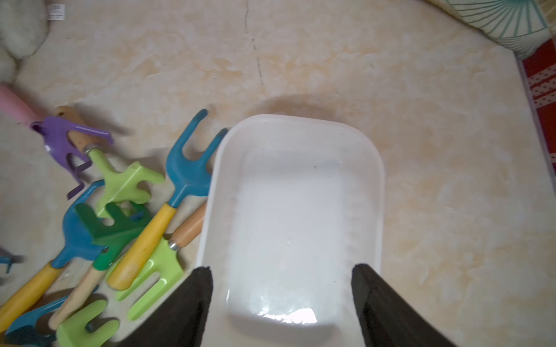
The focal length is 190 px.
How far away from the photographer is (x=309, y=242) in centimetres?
23.5

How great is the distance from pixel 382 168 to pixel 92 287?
34.8 cm

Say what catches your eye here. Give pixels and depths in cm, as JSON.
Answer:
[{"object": "box", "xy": [294, 210], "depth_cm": 24.3}]

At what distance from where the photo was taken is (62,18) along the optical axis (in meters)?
0.311

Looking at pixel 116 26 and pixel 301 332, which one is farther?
pixel 116 26

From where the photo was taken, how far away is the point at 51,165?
27.7 cm

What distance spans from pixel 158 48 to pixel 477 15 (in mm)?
436

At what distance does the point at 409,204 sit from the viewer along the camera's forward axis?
242 mm

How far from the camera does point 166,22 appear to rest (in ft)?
0.989

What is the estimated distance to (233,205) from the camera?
235 millimetres

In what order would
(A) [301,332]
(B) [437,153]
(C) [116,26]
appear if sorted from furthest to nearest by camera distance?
(C) [116,26] > (B) [437,153] > (A) [301,332]

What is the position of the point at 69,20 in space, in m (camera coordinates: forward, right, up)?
(0.311, -0.338, 0.224)

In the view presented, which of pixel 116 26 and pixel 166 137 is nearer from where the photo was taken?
pixel 166 137

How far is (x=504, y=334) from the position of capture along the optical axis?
0.217 meters

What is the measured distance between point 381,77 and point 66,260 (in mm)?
469

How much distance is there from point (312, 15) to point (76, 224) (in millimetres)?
417

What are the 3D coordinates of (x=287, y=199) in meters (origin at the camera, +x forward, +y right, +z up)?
(0.245, 0.010, -0.033)

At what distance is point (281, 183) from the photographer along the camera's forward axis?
0.817 feet
